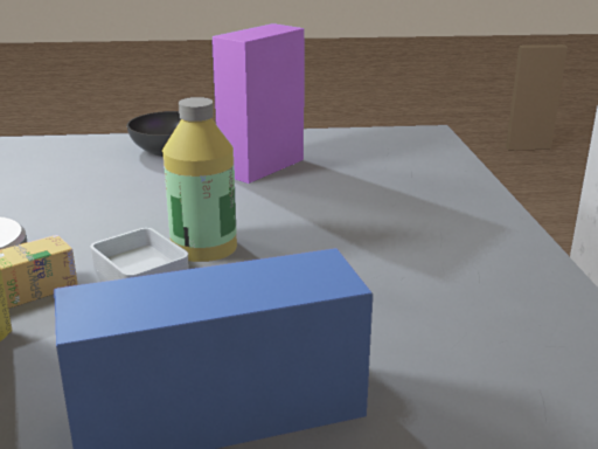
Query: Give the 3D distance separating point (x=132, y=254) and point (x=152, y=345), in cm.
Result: 29.1 centimeters.
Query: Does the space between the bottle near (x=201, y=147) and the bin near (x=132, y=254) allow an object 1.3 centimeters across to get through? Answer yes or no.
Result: No.
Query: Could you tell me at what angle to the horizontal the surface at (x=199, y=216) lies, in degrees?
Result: 90 deg.
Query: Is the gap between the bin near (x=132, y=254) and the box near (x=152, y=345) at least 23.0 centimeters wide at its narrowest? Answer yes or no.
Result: No.
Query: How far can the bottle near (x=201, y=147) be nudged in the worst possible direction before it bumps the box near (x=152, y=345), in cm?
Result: 18.4 centimeters.
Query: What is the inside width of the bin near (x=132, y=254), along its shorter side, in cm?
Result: 5.9 centimeters.
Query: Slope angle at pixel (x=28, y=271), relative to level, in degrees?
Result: 90 deg.
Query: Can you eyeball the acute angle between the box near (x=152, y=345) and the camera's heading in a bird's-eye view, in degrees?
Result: 72 deg.
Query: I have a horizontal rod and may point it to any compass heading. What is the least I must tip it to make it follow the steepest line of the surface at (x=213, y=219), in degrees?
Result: 90 deg.
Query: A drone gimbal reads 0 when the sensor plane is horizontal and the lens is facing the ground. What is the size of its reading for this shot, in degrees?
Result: 65 deg.
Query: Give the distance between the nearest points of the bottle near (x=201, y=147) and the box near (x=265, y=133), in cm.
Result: 13.3 centimeters.
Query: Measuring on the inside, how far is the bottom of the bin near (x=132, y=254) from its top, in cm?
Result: 1.8 centimeters.
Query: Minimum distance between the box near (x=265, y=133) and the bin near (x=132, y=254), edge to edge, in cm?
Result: 18.3 centimeters.
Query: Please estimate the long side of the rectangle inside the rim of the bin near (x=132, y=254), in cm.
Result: 7.4 centimeters.
